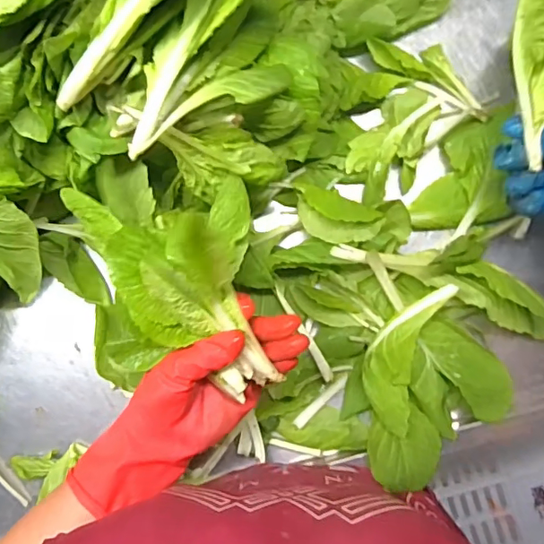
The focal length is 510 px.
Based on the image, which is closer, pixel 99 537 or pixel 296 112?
pixel 99 537

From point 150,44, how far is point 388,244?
242 mm

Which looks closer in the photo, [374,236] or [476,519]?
[374,236]

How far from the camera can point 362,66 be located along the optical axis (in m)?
0.483

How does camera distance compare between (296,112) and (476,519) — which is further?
(476,519)

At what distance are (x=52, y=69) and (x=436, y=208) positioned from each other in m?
0.328

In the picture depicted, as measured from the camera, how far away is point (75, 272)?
1.464 feet

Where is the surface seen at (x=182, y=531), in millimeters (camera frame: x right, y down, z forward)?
(-49, 139, 262)

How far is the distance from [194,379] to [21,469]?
247mm

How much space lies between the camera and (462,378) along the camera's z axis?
0.442 meters

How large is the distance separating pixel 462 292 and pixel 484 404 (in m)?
0.093

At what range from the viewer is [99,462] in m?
0.352

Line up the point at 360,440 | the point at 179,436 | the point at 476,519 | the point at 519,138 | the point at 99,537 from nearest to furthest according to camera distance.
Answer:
the point at 99,537
the point at 179,436
the point at 519,138
the point at 360,440
the point at 476,519

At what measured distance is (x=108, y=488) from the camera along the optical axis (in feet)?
1.116

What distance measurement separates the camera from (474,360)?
0.444 metres

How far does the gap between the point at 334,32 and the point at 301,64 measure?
6.3cm

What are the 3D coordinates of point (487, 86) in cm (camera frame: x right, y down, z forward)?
(18.2, -16.1, 48.5)

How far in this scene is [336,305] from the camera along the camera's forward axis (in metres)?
0.450

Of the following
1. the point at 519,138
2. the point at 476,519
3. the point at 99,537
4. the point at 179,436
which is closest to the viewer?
the point at 99,537

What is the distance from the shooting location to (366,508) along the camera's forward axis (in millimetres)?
285

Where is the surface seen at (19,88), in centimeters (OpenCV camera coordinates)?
(-16.8, -12.2, 31.7)

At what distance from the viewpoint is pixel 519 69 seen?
391 mm

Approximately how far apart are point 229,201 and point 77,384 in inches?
9.66
